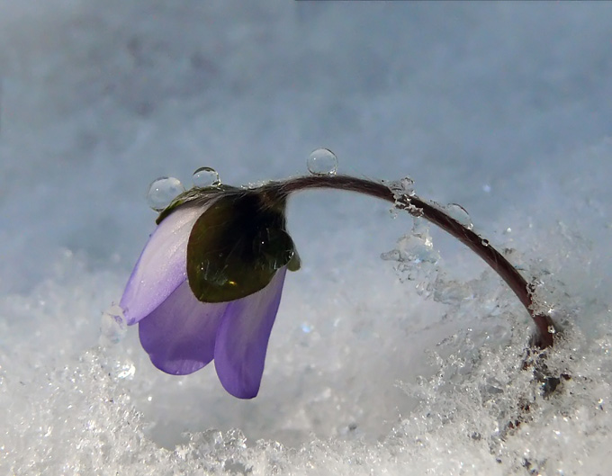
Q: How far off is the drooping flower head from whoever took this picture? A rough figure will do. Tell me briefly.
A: Looks like 7 centimeters.
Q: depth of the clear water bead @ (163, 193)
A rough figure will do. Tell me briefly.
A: 8 centimeters, roughly.
